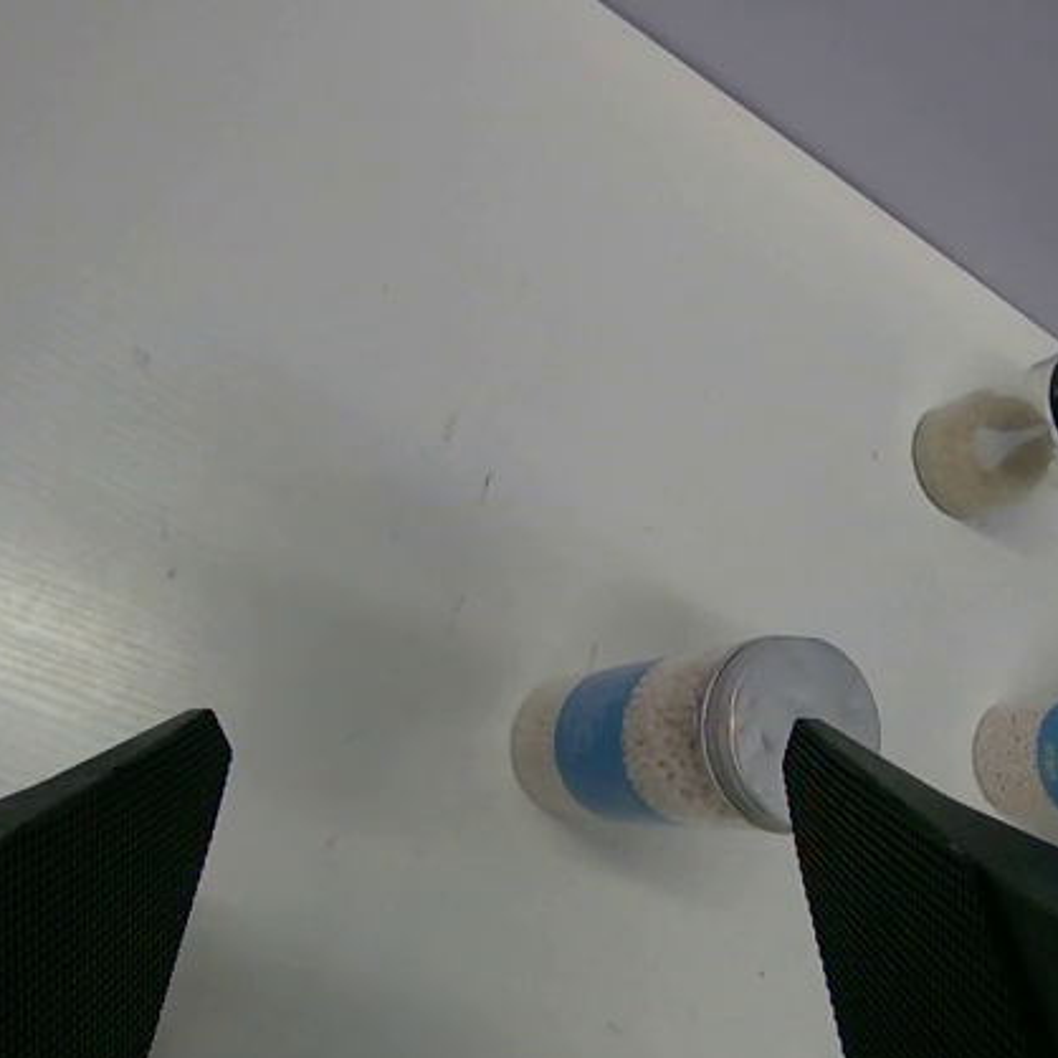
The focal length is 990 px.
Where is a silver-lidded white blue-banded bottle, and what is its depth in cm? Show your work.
Location: (674, 740)
Opposite edges: (679, 659), (713, 825)
Size in the image = sqrt((713 - 679)**2 + (825 - 659)**2) = 169 px
Physical size ~ 5.3 cm
Distance from the camera = focal length * physical size / size in the image = 990 * 5.3 / 169 = 31.0 cm
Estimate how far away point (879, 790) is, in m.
0.11
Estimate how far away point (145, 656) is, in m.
0.35
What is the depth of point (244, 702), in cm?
36.0
